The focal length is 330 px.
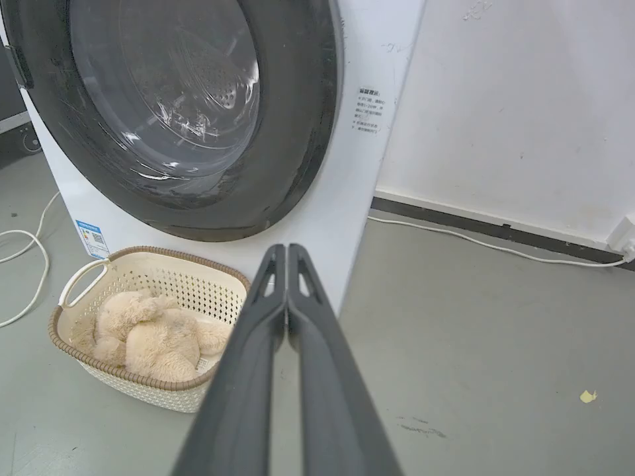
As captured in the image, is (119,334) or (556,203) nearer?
(119,334)

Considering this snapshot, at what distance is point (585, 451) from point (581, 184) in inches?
24.24

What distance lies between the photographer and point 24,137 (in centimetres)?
105.9

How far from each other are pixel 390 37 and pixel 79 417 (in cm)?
70.2

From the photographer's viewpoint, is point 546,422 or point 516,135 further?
point 516,135

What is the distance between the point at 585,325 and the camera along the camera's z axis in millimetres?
803

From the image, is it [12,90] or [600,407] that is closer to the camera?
[600,407]

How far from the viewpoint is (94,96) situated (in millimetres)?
452

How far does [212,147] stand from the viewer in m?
0.48

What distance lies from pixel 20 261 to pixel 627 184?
1.52 meters

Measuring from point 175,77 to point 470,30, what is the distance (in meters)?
0.65

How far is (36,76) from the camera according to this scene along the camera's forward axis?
16.31 inches

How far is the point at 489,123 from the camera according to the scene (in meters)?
0.84

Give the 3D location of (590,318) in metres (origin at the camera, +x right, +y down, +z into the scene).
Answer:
(0.643, 0.192, 0.821)

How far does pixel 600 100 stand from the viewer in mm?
761

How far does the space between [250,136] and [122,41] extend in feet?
0.75

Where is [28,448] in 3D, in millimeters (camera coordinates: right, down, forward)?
(-451, 334, 440)

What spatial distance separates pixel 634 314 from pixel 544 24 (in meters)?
0.72

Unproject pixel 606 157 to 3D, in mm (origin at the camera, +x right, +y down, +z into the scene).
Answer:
(689, -194, 828)

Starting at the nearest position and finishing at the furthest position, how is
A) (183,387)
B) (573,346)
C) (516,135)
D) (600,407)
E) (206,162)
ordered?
(183,387), (206,162), (600,407), (573,346), (516,135)

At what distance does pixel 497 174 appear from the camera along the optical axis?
2.964ft

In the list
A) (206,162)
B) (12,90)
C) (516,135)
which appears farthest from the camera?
(12,90)

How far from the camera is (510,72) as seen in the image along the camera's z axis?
76.3cm
